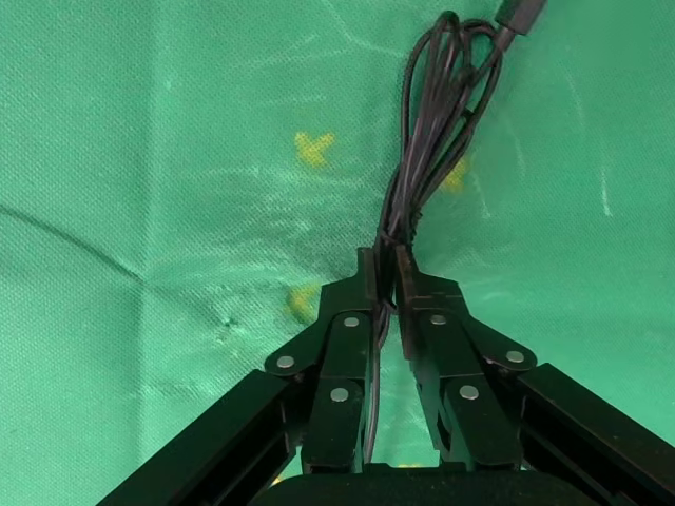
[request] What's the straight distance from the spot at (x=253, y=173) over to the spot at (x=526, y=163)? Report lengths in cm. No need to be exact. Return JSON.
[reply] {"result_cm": 11}
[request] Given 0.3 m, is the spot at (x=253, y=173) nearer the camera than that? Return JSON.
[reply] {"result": true}
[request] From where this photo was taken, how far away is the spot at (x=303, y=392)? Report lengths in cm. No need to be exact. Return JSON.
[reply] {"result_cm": 10}
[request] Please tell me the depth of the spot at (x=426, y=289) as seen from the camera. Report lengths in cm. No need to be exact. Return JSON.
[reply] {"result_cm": 13}
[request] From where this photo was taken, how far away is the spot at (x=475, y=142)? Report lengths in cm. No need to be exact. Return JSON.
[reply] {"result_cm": 19}
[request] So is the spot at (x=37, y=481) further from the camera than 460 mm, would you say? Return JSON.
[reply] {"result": false}
